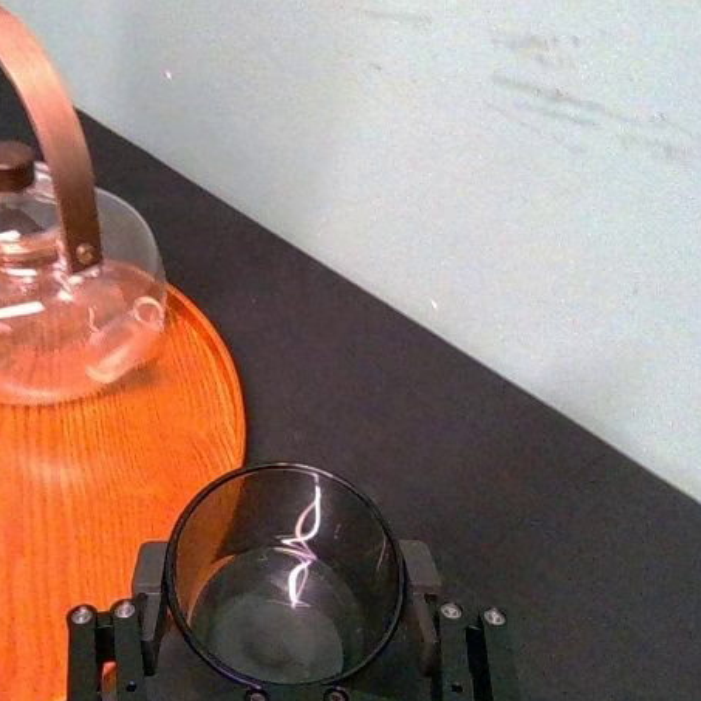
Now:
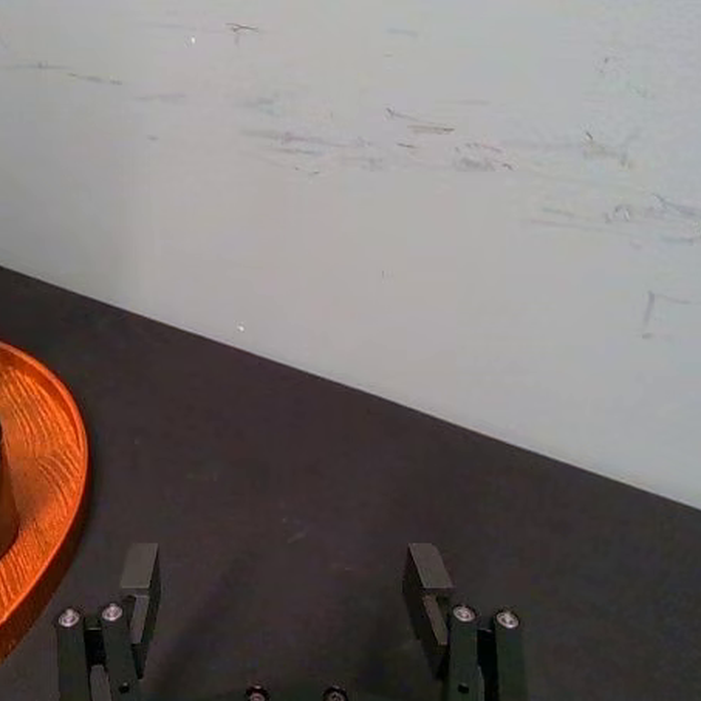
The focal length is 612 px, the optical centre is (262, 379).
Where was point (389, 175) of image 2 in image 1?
[687, 173]
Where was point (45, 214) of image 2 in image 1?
[239, 130]
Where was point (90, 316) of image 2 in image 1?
[269, 257]
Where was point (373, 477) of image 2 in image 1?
[557, 542]
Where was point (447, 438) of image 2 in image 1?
[662, 508]
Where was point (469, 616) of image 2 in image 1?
on the gripper
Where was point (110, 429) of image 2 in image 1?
[271, 412]
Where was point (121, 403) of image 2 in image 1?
[287, 380]
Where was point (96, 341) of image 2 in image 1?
[272, 291]
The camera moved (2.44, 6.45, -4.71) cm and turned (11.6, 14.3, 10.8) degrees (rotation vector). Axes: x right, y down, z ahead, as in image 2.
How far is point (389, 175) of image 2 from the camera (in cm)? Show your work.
Same point in image 1: (687, 173)
Lens distortion: small
Corrected for the turn = (687, 173) rotated by (-11.6, -14.3, -10.8) degrees = (450, 269)
Parallax in y = 269 - 175 = 94 px
Pixels from centre = 269 - 379 = -110 px
Depth = (focal length * move down - pixels from centre * move ahead) / parallax = (612 * 6.45 - (-110) * (-4.71)) / 94 = (3947.4 - 518.1) / 94 = 3429.3 / 94 = 36.5 cm
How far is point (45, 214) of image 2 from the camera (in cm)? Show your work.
Same point in image 1: (239, 130)
Lens distortion: small
Corrected for the turn = (239, 130) rotated by (-11.6, -14.3, -10.8) degrees = (52, 279)
Parallax in y = 279 - 214 = 65 px
Pixels from centre = 279 - 379 = -100 px
Depth = (focal length * move down - pixels from centre * move ahead) / parallax = (612 * 6.45 - (-100) * (-4.71)) / 65 = (3947.4 - 471) / 65 = 3476.4 / 65 = 53.5 cm
